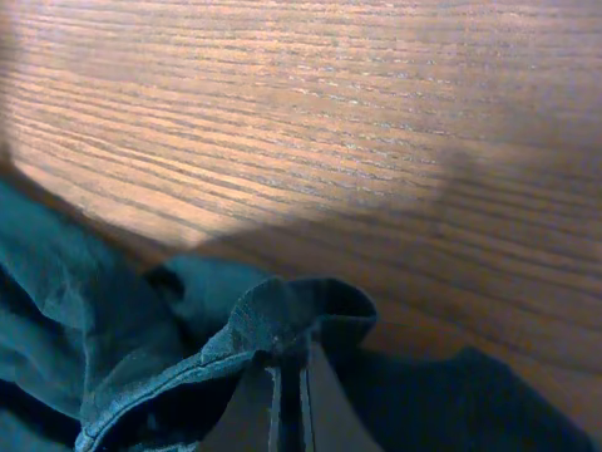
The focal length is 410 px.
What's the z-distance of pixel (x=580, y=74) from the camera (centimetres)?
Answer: 16.5 cm
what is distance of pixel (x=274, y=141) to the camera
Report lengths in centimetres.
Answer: 20.5 cm
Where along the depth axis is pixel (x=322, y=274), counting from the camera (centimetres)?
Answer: 18.8 cm
